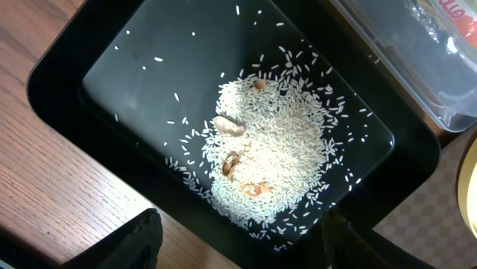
1. Looking at the image, how far left or right of the fingertips is the black tray at pixel <77, 100>? (Unit: cm) Format: JSON Use signs: + is right.
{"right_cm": -13.5}
2. Looking at this wrist-camera photo, should the end effector go up or down to be pointed right at the black tray at pixel <77, 100>? Format: JSON
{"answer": "up"}
3. What advance is still needed to bring the fingertips level with the black tray at pixel <77, 100>? (Unit: cm) Format: JSON
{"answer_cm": 12.0}
